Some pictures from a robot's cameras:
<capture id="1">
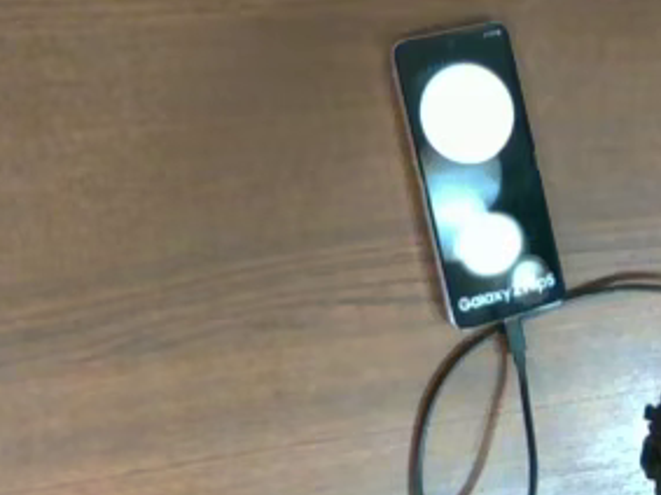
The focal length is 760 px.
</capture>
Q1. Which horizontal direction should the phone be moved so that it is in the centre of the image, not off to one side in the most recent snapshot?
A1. Left.

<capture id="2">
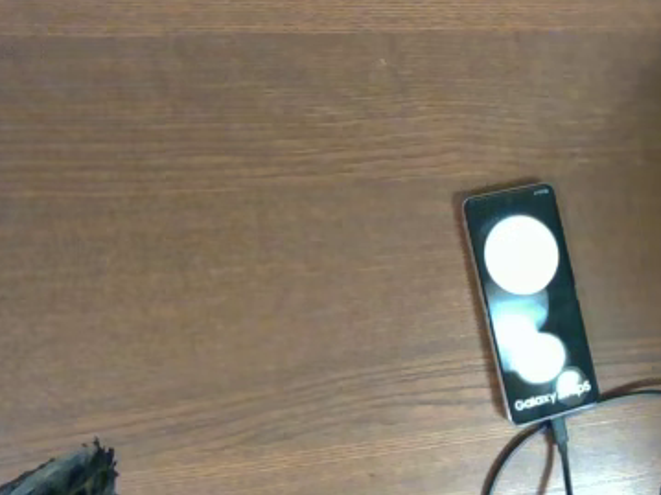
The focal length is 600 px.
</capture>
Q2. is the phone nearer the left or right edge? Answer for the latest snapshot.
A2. Right.

